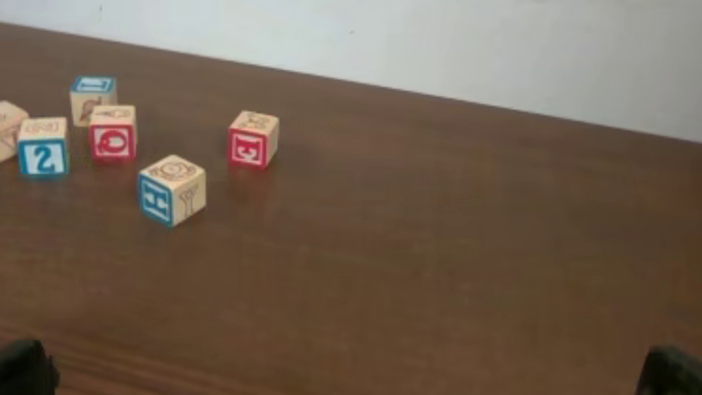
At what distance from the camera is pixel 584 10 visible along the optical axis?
55.4 centimetres

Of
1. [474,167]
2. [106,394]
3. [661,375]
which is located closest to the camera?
[661,375]

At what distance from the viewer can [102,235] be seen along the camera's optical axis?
381 mm

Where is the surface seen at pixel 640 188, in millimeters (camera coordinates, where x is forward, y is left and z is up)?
(519, -244, 9)

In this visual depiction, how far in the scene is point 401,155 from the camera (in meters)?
0.511

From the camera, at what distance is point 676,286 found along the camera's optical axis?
1.351 ft

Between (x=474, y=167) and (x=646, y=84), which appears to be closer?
(x=474, y=167)

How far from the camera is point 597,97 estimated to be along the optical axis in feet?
1.962

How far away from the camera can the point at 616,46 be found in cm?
56.8

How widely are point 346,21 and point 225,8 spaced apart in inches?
4.88

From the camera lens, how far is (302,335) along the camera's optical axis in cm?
33.5

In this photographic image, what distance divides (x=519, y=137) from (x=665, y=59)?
15.6cm

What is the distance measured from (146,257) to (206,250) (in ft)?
0.118

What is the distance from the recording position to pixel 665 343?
0.366m

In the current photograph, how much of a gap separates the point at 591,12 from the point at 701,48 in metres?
0.107

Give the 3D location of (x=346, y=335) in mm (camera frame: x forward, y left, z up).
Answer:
(339, 3, -74)

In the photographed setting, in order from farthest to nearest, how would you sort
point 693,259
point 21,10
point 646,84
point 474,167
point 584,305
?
point 21,10 → point 646,84 → point 474,167 → point 693,259 → point 584,305

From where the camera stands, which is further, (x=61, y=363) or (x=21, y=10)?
(x=21, y=10)

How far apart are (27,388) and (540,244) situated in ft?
1.272

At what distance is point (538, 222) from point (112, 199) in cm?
30.3

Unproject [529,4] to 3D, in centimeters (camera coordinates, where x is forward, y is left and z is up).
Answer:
(55.9, -16.6, 17.9)

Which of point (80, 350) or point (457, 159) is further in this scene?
point (457, 159)

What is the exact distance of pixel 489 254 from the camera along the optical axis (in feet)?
1.369
